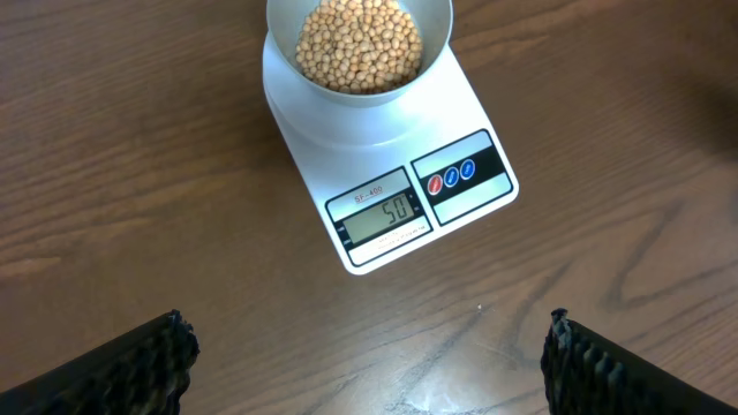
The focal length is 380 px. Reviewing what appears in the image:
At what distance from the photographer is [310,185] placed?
28.2 cm

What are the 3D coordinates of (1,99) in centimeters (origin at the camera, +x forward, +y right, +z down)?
(30.3, -30.2, -8.9)

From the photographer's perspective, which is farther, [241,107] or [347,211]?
[241,107]

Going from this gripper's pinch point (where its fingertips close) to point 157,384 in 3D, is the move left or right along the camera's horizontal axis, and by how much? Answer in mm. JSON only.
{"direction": "left", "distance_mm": 48}

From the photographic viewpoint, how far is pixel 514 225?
0.307m

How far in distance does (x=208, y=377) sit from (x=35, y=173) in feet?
0.700

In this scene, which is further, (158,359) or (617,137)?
(617,137)

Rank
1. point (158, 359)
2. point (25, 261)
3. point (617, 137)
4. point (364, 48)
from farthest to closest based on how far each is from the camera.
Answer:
point (617, 137), point (25, 261), point (364, 48), point (158, 359)

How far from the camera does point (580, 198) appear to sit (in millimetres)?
314

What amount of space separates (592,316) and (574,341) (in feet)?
0.838

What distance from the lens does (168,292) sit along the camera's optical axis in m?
0.287

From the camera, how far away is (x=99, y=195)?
0.968ft

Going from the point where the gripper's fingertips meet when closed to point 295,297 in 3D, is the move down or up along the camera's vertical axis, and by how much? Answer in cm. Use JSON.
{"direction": "down", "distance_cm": 3.6}

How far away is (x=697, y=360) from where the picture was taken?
0.978 ft

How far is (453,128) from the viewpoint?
29.4cm

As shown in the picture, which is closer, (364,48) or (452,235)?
(364,48)

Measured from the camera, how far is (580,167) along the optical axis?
318 millimetres

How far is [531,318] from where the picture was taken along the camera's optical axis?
0.297m

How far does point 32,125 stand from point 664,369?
546mm

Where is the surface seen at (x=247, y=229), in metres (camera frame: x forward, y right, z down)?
(0.297, -0.099, 0.017)

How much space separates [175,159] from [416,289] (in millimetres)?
221

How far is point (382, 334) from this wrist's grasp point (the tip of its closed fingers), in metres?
0.205

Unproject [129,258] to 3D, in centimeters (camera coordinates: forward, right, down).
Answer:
(28.9, -18.9, 3.9)

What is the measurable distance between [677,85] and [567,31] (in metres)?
0.110

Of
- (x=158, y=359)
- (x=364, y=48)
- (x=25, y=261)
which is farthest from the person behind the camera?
(x=25, y=261)

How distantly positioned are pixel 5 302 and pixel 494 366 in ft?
1.231

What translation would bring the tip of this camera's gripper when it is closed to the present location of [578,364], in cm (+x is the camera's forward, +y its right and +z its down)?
(-1.1, 4.8, 0.2)
